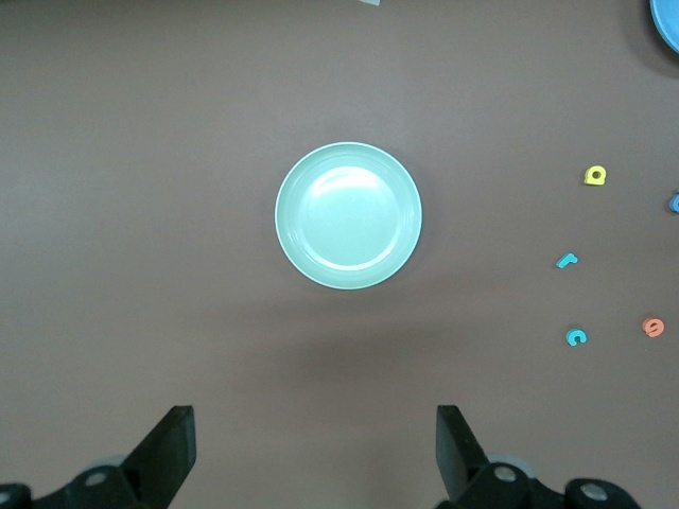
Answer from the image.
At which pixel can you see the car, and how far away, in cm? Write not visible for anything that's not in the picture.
not visible

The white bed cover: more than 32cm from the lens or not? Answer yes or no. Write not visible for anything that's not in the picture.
not visible

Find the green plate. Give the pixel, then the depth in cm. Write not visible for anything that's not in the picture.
[349, 215], 57cm

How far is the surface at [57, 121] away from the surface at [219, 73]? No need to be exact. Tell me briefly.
The distance from the surface at [57, 121] to the surface at [219, 73] is 24cm.

